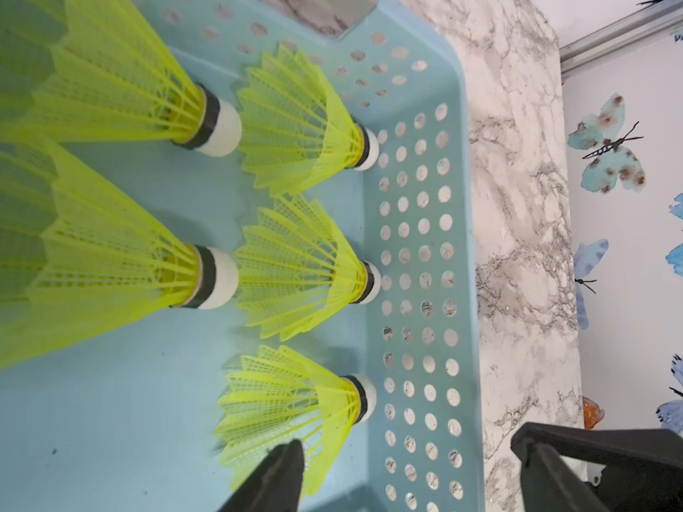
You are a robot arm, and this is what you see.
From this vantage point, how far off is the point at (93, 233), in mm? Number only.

120

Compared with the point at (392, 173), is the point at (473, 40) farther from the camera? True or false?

True.

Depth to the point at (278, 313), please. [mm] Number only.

194

